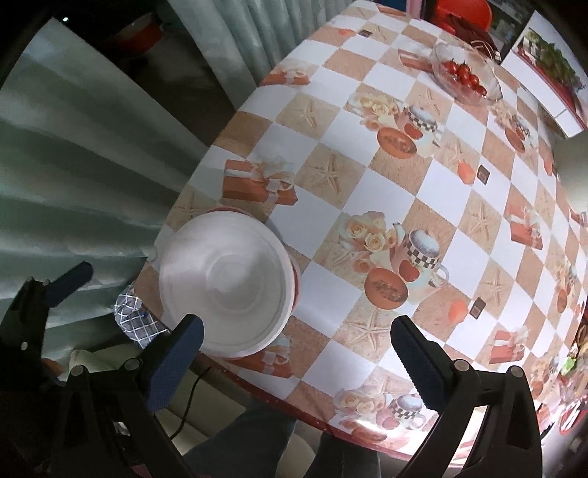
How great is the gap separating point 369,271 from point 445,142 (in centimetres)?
19.5

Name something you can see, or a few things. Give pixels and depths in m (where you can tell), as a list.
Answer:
- checkered oilcloth [386, 206]: 0.228 m
- red plate [296, 283]
- white bowl [224, 283]: 0.230 m

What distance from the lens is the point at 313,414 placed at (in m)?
0.224

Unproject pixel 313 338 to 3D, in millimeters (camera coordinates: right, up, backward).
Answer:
(20, -97, -234)

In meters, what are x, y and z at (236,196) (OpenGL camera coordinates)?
(-0.068, 0.061, -0.255)

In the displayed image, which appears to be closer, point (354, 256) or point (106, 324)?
point (354, 256)

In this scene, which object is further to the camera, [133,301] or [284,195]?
[133,301]

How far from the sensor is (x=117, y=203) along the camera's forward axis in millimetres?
400

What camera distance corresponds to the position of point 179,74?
860 millimetres

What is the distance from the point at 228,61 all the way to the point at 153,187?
0.386m

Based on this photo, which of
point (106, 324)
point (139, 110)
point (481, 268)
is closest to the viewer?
point (481, 268)

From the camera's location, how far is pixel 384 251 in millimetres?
228

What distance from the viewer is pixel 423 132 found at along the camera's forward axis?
0.222 meters

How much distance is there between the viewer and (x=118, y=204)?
40.6 cm

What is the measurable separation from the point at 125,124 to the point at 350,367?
20.63 inches

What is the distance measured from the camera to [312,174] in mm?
245

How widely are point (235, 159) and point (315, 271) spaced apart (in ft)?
0.548

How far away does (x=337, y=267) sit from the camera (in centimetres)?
23.7
